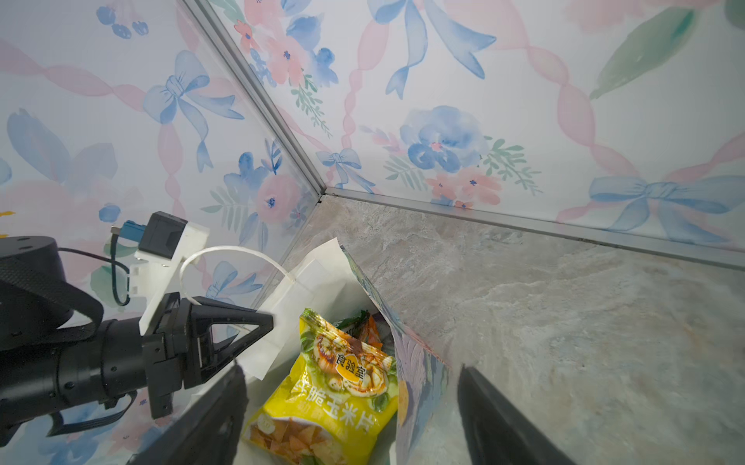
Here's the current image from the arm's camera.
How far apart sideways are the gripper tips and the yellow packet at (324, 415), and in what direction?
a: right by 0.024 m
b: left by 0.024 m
b
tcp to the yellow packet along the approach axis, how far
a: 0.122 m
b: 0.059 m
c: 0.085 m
c
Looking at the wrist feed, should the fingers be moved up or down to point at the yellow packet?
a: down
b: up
a
